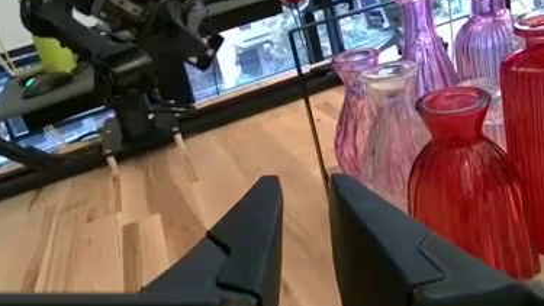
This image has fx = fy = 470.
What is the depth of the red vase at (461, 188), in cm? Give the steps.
True size ≈ 5.8 cm
Endpoints: (409, 201), (518, 176)
Size in pixels = sqrt((518 - 409)^2 + (201 - 176)^2) = 112 px
Depth = focal length * true size / size in pixels = 470 * 5.8 / 112 = 24.3 cm
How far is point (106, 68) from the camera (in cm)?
68.3
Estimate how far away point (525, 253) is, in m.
0.258
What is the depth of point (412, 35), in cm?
37.8
